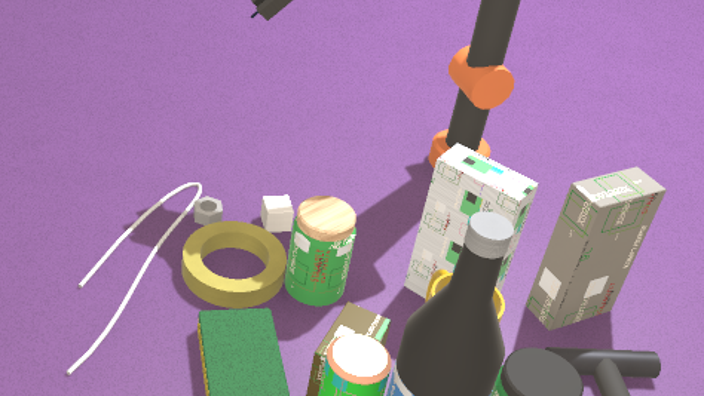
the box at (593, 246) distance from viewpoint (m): 0.94
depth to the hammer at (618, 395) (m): 0.91
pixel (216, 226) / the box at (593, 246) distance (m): 0.40
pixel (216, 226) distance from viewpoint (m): 1.01
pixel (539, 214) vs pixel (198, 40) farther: pixel (198, 40)
